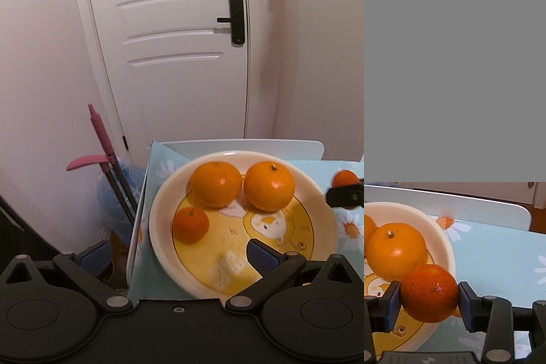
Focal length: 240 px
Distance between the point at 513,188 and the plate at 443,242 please Roughly 115.2 centimeters.
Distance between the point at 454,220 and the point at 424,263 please Roughly 8.1 centimeters.
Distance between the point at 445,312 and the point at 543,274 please Roughly 15.1 centimeters.
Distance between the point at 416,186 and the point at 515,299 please Roughly 135.1 centimeters.
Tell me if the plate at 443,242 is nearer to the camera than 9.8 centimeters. nope
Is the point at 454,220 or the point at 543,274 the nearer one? Pretty sure it's the point at 543,274.
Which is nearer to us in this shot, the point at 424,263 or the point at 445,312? The point at 445,312 is nearer.
